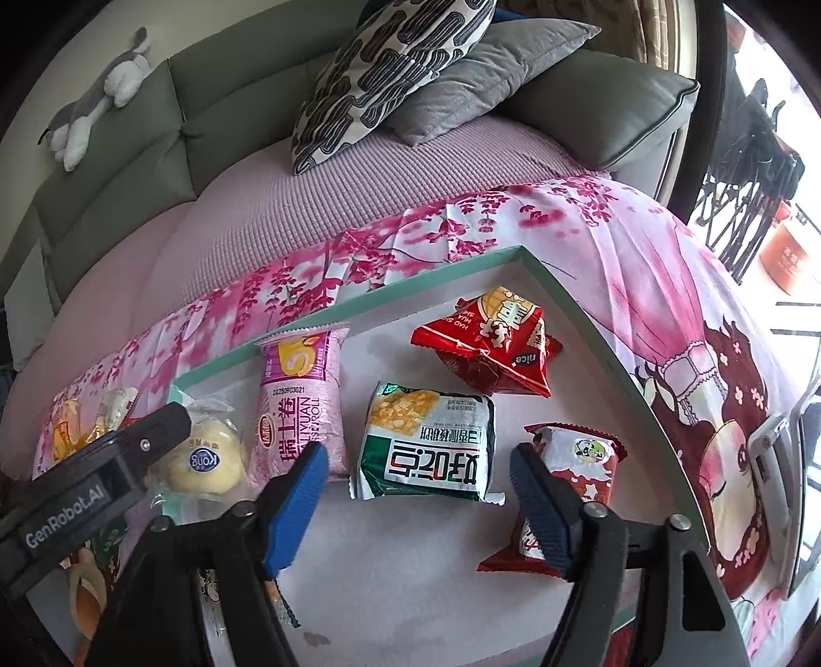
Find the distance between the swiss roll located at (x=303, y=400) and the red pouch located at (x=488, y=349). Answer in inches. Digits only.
3.9
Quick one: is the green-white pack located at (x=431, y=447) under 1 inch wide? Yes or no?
no
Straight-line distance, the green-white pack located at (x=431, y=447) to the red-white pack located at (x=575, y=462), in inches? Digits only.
2.7
